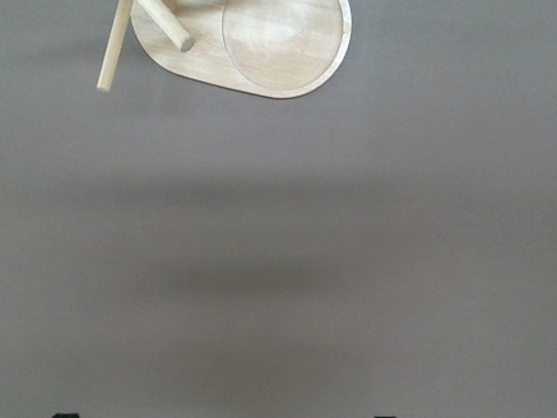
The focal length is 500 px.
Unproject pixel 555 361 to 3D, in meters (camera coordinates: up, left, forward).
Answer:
(-0.187, -0.339, 0.604)

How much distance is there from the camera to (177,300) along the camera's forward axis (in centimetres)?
56.2

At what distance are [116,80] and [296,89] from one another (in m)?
0.183

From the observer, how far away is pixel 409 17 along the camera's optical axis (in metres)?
0.503

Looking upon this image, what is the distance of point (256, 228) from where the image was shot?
54.7cm

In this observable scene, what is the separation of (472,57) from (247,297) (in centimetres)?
34.8

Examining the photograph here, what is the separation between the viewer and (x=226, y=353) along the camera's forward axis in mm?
581

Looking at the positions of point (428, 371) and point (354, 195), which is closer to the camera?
point (354, 195)

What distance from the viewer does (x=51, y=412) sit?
59.0cm

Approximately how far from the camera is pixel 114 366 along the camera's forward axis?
57.9cm

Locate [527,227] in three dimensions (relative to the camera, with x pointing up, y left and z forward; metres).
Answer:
(-0.021, -0.278, 0.561)

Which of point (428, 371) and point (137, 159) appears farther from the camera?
point (428, 371)

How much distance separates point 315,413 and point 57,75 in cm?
48.8

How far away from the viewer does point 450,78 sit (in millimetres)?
519

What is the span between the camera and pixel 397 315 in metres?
0.579

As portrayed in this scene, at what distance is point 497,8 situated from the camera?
0.506 metres

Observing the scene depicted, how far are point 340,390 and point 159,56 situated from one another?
0.436 meters

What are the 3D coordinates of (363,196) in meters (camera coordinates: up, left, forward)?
(0.013, -0.092, 0.544)

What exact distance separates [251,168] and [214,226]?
0.248 ft

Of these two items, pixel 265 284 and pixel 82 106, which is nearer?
pixel 82 106

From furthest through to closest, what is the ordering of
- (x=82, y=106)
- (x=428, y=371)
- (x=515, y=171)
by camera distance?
(x=428, y=371) > (x=515, y=171) > (x=82, y=106)

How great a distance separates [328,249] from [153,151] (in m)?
0.218

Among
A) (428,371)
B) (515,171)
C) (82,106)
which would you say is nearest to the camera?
(82,106)
